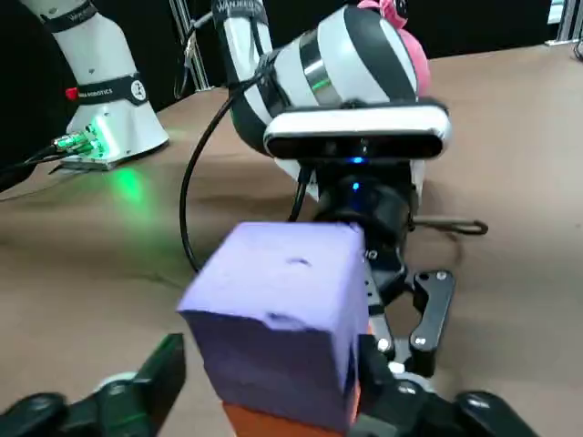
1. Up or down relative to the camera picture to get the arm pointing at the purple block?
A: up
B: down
A
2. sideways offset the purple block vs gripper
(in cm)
Right by 0.3 centimetres
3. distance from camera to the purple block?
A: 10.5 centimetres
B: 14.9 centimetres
A
